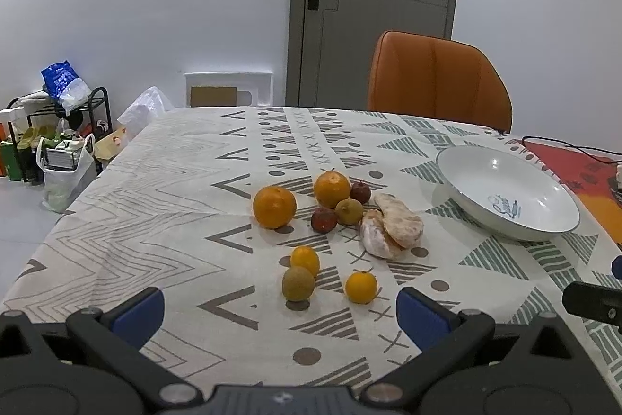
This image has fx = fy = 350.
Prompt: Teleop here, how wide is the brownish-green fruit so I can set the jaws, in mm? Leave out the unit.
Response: 25

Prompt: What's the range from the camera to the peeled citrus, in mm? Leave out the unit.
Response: 301

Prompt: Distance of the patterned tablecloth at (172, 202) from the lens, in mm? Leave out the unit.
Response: 359

